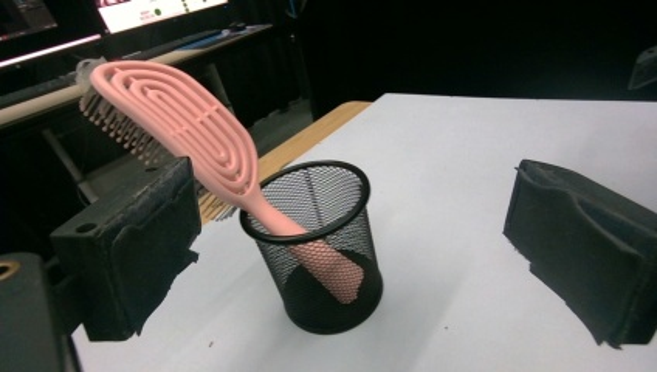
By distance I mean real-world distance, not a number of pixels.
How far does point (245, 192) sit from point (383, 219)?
0.542ft

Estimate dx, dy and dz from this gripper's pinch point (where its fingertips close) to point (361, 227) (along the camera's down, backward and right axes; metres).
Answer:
(0.025, -0.110, 0.012)

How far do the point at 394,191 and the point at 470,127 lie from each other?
0.167 metres

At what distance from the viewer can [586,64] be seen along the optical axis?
91.6cm

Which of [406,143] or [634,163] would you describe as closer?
[634,163]

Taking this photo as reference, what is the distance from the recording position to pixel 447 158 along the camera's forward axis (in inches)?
16.06

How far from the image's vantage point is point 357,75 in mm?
1502

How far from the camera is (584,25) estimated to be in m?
0.882

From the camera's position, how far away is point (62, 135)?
1360 mm

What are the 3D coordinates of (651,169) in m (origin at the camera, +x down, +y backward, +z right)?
(-0.016, -0.314, 0.304)

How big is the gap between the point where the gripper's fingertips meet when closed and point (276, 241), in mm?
99

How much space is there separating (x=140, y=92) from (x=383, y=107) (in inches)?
17.37

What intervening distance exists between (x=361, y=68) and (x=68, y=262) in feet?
5.063

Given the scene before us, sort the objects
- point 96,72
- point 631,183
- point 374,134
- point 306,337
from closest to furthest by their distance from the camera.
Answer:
1. point 96,72
2. point 306,337
3. point 631,183
4. point 374,134

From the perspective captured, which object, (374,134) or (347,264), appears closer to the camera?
(347,264)

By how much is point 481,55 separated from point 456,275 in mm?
1050

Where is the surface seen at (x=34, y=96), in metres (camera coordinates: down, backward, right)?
(-0.295, -1.100, -0.968)

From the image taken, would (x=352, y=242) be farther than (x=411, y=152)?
No

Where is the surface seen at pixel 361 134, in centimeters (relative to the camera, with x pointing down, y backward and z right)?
(-8.0, -51.7, 5.1)

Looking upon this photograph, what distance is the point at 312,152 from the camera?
19.71 inches

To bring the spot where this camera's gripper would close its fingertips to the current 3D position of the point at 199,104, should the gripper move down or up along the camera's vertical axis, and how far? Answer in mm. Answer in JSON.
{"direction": "up", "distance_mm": 58}

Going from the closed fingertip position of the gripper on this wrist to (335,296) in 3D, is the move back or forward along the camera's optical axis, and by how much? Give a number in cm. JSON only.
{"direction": "forward", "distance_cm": 11.8}

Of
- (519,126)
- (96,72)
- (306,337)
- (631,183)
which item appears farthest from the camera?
(519,126)

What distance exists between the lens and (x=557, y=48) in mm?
947

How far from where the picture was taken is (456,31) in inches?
44.33

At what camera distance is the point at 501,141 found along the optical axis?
1.346 feet

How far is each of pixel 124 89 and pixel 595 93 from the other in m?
1.150
